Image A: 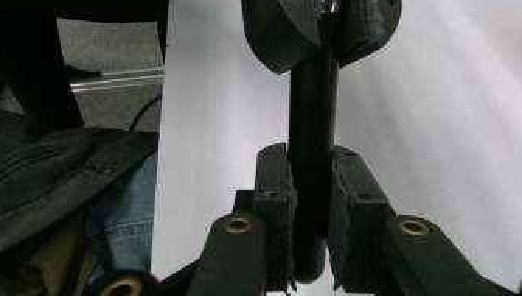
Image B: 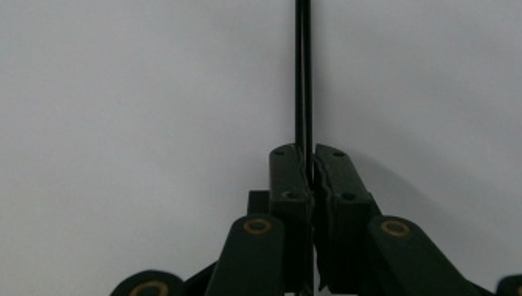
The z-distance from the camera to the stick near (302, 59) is 12.4 cm.
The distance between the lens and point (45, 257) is 12.1 cm.
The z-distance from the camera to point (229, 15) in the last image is 13.1 cm.
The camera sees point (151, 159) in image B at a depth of 12.4 cm.
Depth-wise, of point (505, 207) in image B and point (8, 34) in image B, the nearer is point (505, 207) in image B.
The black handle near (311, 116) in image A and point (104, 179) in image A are 23.5 cm apart.
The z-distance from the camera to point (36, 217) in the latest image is 12.4 cm.
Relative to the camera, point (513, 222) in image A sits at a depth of 17.0 cm.
